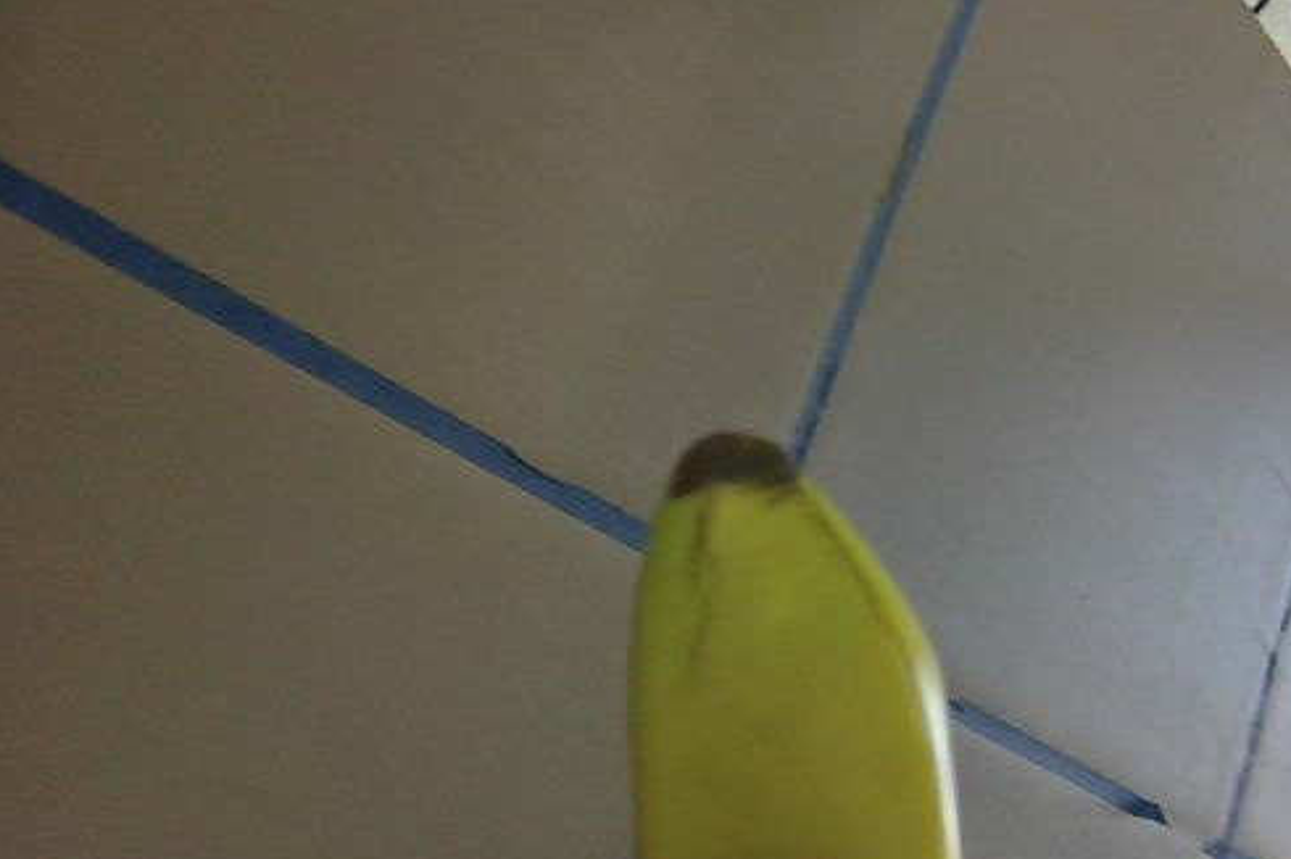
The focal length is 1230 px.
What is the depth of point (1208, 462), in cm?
64.6
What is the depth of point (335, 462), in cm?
35.1
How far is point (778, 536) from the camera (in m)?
0.142
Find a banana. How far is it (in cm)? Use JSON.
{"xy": [796, 812], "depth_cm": 12.5}
